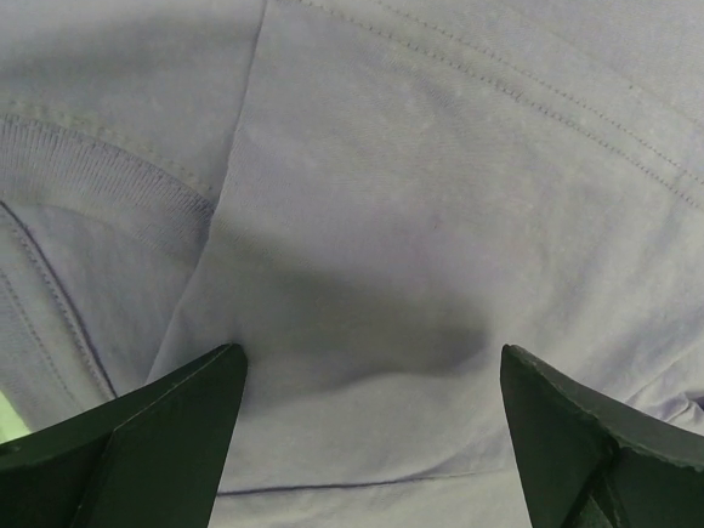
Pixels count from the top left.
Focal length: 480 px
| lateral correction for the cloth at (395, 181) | 8 millimetres right |
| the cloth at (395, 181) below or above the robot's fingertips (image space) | above |
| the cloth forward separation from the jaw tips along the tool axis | 34 millimetres |
